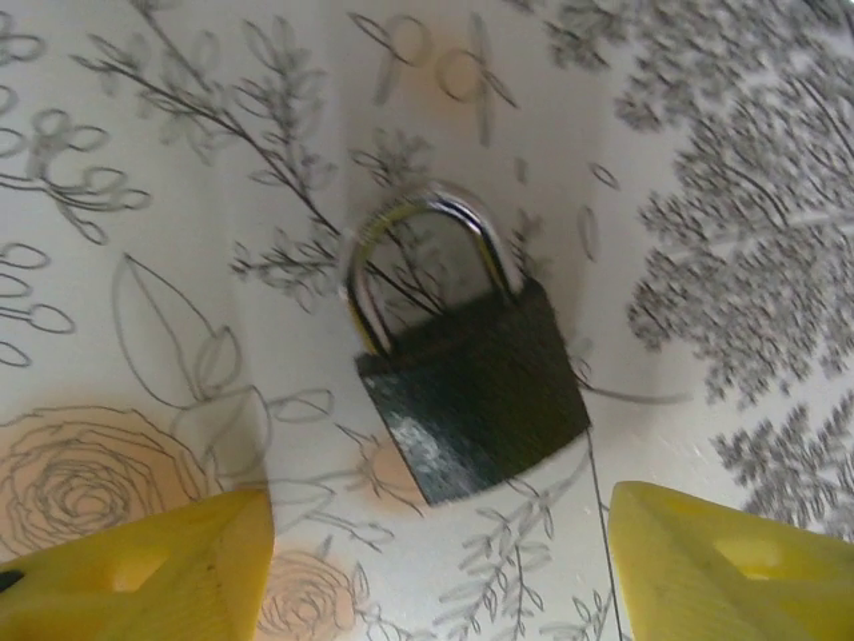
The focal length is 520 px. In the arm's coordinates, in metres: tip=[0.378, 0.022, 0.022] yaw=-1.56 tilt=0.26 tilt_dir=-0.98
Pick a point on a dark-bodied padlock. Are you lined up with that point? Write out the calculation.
Dark-bodied padlock: pixel (475, 394)
Going straight down, the gripper lands at: (433, 489)
Error right in the picture ≈ 0.003 m
Error up in the picture ≈ 0.026 m
Picture right, in the arm's axes = (cos(yaw), sin(yaw)) = (cos(-1.56), sin(-1.56)) = (0.011, -1.000)
Picture up, in the arm's axes = (-sin(yaw), cos(yaw)) = (1.000, 0.011)
Move = error right * picture right + error up * picture up = 0.003 * (0.011, -1.000) + 0.026 * (1.000, 0.011) = (0.026, -0.003) m
Target = tip + move = (0.378, 0.022) + (0.026, -0.003) = (0.404, 0.019) m
Distance to move = sqrt(0.026^2 + (-0.003)^2) = 0.026 m
Lined up (within 0.02 m)? 0.026 >= 0.02, so no
